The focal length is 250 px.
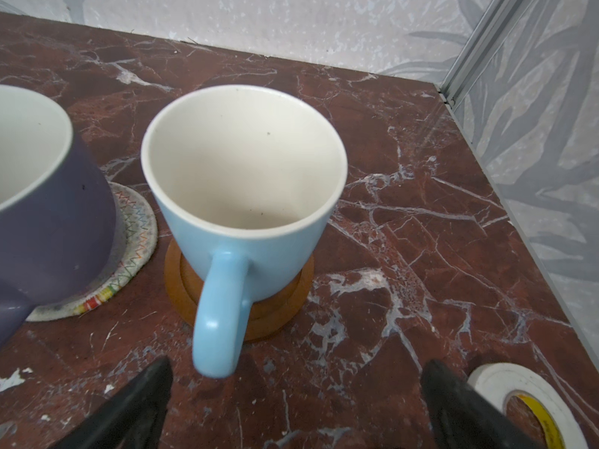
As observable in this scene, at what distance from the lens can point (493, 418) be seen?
65 millimetres

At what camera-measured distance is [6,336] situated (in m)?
0.121

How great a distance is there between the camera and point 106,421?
0.063 meters

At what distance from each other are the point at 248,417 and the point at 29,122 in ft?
0.651

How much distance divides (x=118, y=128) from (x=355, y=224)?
251mm

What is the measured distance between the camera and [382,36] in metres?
0.410

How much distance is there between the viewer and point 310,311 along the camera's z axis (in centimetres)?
18.7

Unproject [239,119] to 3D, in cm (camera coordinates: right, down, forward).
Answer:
(-3.3, -5.3, 13.5)

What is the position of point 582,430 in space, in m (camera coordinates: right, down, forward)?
(0.195, 0.133, 0.179)

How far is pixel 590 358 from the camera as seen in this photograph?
21.2 cm

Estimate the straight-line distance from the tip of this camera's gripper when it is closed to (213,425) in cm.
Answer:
8.8

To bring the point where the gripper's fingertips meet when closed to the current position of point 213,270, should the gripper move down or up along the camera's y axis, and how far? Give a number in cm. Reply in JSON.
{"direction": "up", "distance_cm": 3.6}

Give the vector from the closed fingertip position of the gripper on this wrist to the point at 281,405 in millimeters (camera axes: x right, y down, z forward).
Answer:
(-7, 53, 61)

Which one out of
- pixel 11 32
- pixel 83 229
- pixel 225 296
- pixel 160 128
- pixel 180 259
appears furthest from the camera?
pixel 11 32

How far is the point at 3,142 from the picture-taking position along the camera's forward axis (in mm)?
137

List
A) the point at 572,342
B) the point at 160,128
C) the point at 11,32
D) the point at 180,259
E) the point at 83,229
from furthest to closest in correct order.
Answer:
the point at 11,32
the point at 572,342
the point at 180,259
the point at 83,229
the point at 160,128

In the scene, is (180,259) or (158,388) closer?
(158,388)

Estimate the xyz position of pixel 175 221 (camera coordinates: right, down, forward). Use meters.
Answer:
(-0.043, -0.001, 0.087)

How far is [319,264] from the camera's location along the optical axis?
21.0 cm

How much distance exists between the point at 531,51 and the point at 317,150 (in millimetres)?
416

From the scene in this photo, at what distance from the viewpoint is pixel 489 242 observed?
25.8 cm

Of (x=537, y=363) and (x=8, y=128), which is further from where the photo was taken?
(x=537, y=363)

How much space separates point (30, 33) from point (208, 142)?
1.253 ft

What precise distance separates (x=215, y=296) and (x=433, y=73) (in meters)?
0.532

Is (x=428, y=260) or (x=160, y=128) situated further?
(x=428, y=260)

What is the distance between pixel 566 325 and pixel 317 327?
0.716 ft

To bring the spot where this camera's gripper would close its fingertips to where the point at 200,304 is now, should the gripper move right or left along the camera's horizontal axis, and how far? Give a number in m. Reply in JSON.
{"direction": "left", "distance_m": 0.028}
